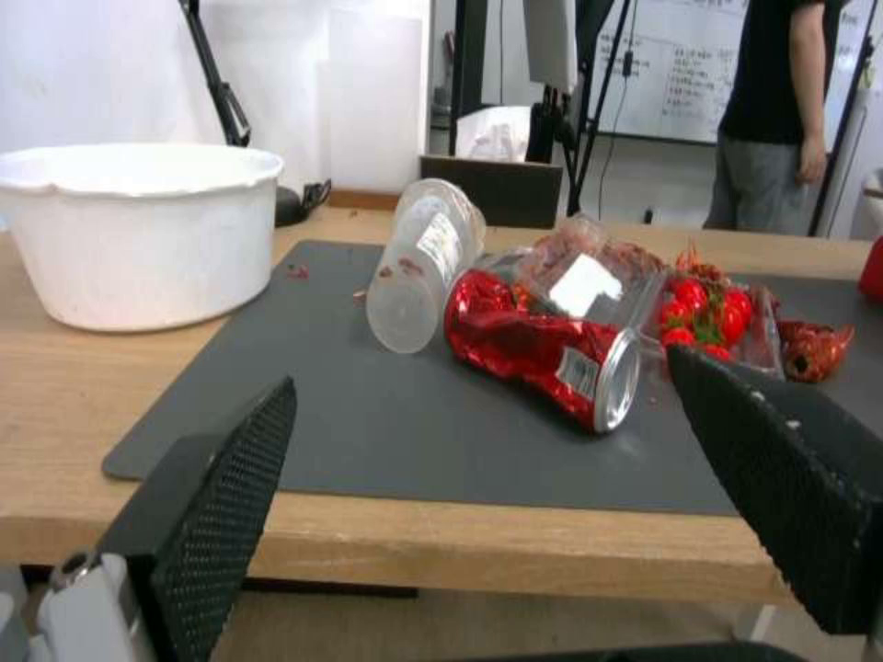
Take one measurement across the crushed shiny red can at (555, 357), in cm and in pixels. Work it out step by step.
Real size ≈ 14.0 cm
Edge pixels: (445, 313), (636, 390)
Apparent size = √((636 - 445)² + (390 - 313)²) = 206 px
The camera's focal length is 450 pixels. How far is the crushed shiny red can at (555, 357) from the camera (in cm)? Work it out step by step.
Depth = focal length · real size / apparent size = 450 · 14.0 / 206 = 30.6 cm
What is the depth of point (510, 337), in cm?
31.4
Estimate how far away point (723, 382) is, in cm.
9.6
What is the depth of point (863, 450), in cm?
7.4
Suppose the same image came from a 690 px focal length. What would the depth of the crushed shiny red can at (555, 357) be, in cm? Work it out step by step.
Depth = focal length · real size / apparent size = 690 · 14.0 / 206 = 46.9 cm
